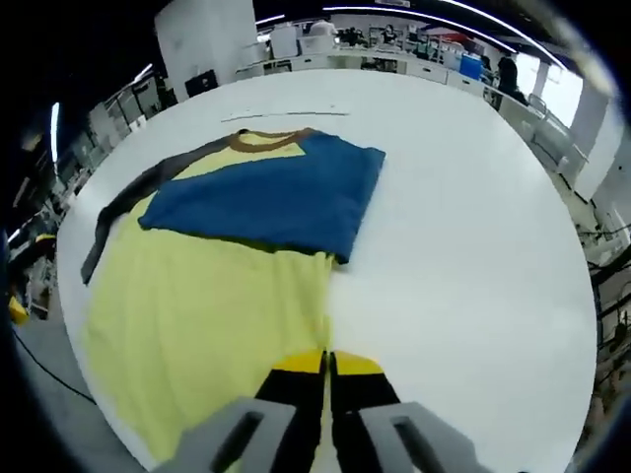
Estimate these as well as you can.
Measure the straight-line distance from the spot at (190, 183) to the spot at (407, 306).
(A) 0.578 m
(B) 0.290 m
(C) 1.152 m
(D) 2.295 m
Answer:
B
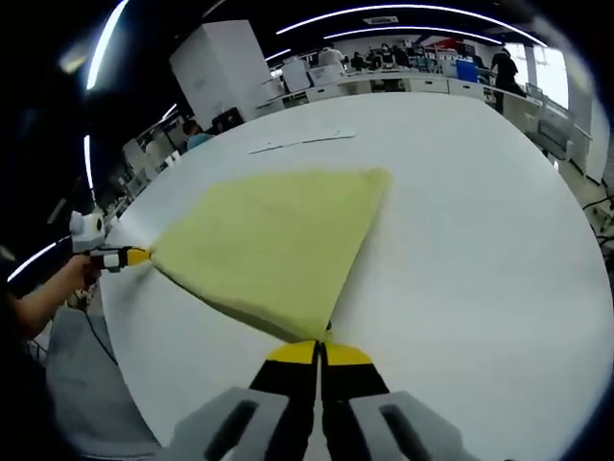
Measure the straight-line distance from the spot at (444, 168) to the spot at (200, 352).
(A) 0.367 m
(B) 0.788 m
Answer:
A
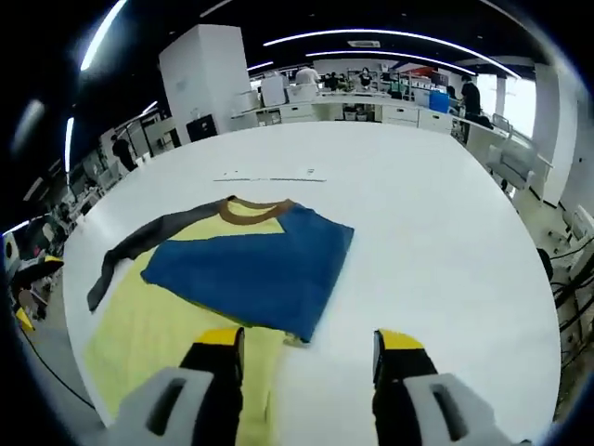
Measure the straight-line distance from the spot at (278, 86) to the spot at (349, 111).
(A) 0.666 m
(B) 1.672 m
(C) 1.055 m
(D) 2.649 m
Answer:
D
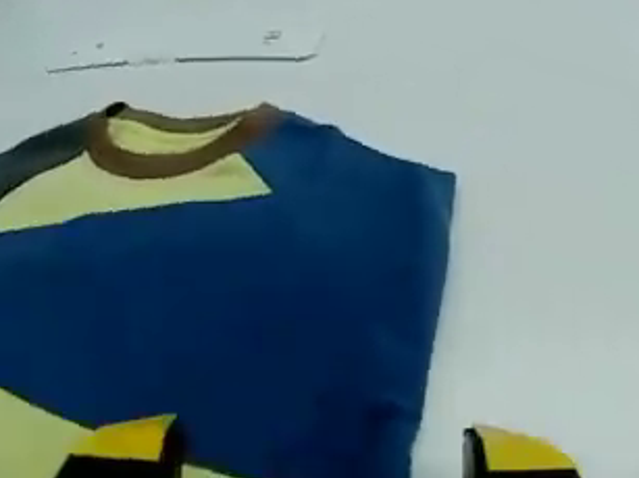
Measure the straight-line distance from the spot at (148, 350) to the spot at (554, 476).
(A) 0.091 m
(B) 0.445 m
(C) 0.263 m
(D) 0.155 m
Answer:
D
